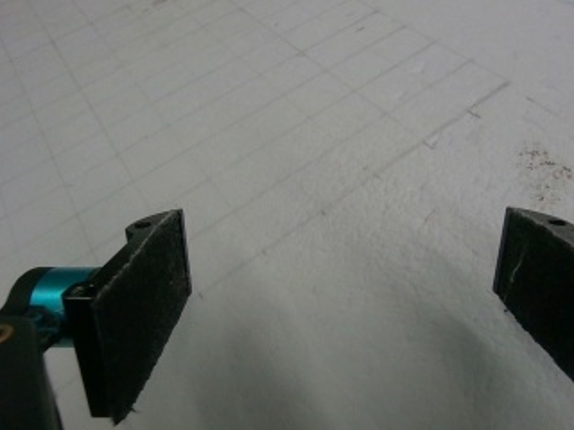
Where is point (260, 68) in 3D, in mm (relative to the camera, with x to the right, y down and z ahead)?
(-12, -68, 182)

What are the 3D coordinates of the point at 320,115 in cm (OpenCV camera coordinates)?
(1.4, -4.0, 15.8)

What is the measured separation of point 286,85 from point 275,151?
0.039 meters

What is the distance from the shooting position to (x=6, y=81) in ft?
0.694

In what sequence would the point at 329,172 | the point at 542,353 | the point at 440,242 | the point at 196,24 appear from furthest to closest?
the point at 196,24 > the point at 329,172 > the point at 440,242 > the point at 542,353

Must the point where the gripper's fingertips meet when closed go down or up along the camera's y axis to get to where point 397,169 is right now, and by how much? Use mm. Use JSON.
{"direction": "up", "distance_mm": 23}

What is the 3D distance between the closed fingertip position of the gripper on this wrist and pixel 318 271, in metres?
0.014

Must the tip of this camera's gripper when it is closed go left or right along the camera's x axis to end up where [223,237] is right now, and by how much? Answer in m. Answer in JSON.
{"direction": "left", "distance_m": 0.034}

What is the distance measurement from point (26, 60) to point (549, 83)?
0.858ft

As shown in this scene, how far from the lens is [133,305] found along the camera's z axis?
0.074 meters

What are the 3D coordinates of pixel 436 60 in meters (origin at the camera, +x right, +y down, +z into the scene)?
(0.065, -0.067, 0.166)

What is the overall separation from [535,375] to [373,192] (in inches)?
2.72

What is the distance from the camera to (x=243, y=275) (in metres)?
0.123

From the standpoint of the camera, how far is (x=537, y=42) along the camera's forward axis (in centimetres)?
16.2

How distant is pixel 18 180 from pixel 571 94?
0.224 meters

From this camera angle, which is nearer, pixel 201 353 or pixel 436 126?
pixel 201 353

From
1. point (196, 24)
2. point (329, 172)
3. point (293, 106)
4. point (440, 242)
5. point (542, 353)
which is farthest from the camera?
point (196, 24)

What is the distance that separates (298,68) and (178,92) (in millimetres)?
56

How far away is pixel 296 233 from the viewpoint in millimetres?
129

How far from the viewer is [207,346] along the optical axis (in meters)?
0.112

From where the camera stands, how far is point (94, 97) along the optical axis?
0.625ft

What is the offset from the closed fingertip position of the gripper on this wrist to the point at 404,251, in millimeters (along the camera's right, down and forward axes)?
(23, 5, 7)

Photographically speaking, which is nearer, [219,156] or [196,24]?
[219,156]

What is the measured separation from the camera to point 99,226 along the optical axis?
14.4cm

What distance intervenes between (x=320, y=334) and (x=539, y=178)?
0.088 metres

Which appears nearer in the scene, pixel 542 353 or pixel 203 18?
pixel 542 353

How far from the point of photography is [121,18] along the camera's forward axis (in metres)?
0.230
